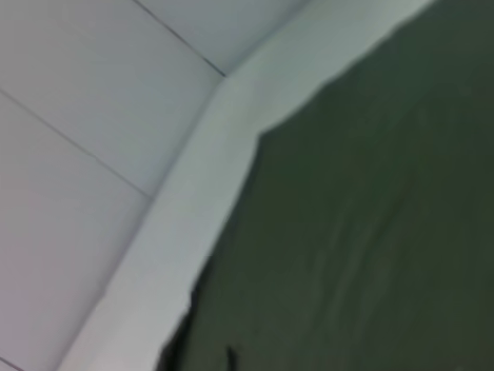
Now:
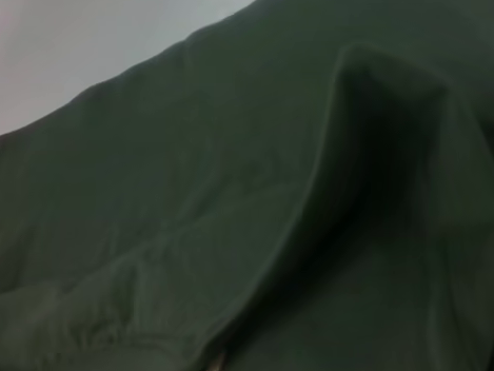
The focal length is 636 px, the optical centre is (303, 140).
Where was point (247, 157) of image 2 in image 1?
[432, 81]
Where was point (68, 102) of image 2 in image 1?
[307, 98]
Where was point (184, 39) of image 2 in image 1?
[386, 33]
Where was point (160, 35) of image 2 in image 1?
[369, 38]
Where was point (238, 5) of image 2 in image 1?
[424, 1]
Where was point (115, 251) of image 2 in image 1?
[347, 159]
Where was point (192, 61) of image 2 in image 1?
[392, 44]
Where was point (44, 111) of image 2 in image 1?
[291, 110]
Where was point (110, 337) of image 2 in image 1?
[348, 198]
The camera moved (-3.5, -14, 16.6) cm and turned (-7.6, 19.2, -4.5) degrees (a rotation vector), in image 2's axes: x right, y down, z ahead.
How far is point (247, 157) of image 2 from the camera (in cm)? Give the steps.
Same point in image 1: (432, 81)
Lens distortion: small
Corrected for the turn = (432, 81) rotated by (7.6, -19.2, 4.5) degrees = (225, -3)
Shift in y = -3 - 157 = -160 px
Pixels from centre = -3 - 140 = -143 px
Depth = (focal length * move down - pixels from centre * move ahead) / shift = (636 * (-14) - (-143) * 16.6) / (-160) = (-8904 - (-2373.8)) / (-160) = -6530.2 / (-160) = 40.8 cm
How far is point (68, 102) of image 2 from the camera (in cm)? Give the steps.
Same point in image 1: (307, 98)
Lens distortion: small
Corrected for the turn = (307, 98) rotated by (7.6, -19.2, 4.5) degrees = (91, -2)
Shift in y = -2 - 102 = -104 px
Pixels from centre = -2 - 140 = -142 px
Depth = (focal length * move down - pixels from centre * move ahead) / shift = (636 * (-14) - (-142) * 16.6) / (-104) = (-8904 - (-2357.2)) / (-104) = -6546.8 / (-104) = 63.0 cm
